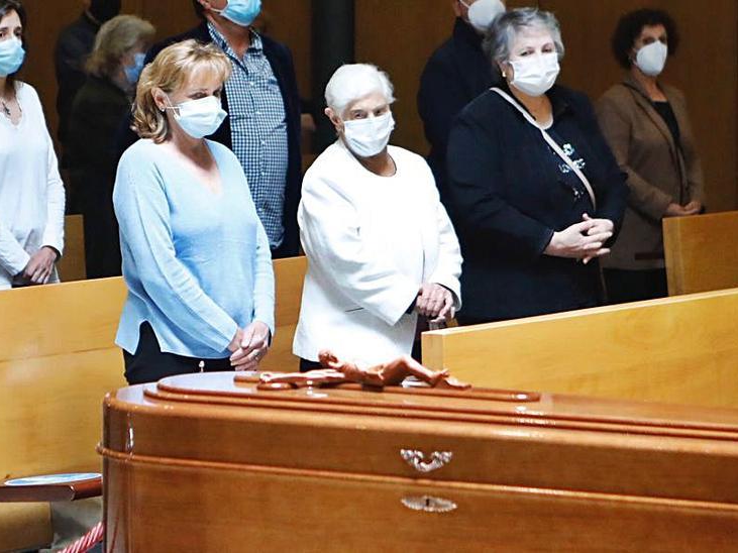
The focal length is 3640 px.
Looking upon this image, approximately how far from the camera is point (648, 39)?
12705 mm

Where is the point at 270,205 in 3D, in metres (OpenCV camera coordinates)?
(-0.27, -0.19, 9.90)

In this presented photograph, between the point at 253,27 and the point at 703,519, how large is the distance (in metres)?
6.54

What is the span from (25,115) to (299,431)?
5.41 m

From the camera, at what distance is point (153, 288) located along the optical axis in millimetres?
7756

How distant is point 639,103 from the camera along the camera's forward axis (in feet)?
41.4

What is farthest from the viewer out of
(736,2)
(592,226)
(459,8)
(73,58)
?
(736,2)

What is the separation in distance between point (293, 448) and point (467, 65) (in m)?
6.00

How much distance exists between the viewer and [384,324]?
8293 mm

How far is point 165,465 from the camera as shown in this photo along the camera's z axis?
4830mm

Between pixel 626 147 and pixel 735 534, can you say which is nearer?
pixel 735 534

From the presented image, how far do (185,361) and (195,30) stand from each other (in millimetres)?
2534

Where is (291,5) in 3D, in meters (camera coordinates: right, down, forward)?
(-0.40, -1.38, 18.54)

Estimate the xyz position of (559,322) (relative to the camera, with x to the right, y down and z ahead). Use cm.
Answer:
(39, 9, 742)

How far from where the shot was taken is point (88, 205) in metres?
11.9

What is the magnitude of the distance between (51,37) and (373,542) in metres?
15.5

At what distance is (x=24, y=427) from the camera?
844 centimetres

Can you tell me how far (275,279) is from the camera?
9.40m

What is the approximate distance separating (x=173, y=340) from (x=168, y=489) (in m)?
2.97

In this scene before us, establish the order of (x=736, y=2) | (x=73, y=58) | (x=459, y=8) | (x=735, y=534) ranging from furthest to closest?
(x=736, y=2), (x=73, y=58), (x=459, y=8), (x=735, y=534)

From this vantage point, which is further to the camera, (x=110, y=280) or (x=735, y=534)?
(x=110, y=280)

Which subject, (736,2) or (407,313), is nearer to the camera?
(407,313)

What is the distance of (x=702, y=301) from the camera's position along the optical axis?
8.07 metres
